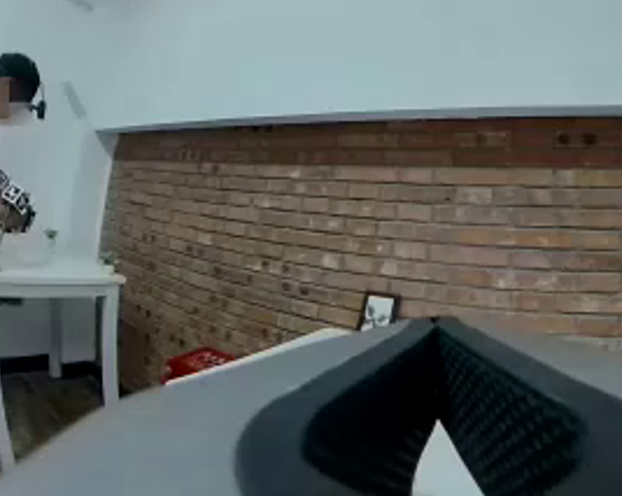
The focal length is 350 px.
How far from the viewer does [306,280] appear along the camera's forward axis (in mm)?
1269

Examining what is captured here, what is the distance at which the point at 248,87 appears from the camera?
1.254m

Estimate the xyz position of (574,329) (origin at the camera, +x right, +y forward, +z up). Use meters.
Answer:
(0.668, 0.791, -0.265)

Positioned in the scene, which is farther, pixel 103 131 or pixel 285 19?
pixel 103 131

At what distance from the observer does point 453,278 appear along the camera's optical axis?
0.979 meters

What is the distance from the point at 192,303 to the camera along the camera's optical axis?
1613 millimetres

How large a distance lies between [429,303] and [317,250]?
1.370 ft

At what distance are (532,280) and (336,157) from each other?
0.745 m

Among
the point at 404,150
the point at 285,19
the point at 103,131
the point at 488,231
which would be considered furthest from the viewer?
the point at 103,131

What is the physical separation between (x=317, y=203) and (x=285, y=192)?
15.3 centimetres

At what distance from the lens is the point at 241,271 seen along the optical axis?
144.5 cm

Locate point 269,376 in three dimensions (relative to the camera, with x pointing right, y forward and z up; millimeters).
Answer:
(-11, 95, -32)

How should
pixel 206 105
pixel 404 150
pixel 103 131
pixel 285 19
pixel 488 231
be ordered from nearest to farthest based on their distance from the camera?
pixel 488 231, pixel 404 150, pixel 285 19, pixel 206 105, pixel 103 131

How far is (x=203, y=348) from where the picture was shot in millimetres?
1510

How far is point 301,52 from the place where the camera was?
3.660 feet

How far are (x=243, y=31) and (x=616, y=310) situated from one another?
5.357ft

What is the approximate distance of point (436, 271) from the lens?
100.6cm

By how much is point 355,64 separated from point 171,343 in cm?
144.7

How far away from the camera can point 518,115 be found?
2.539 ft

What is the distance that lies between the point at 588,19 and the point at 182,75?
161.7 centimetres

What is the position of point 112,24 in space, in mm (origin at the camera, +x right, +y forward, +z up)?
(-1367, 1949, 1289)

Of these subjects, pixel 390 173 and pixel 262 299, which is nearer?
pixel 390 173

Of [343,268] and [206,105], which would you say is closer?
[343,268]
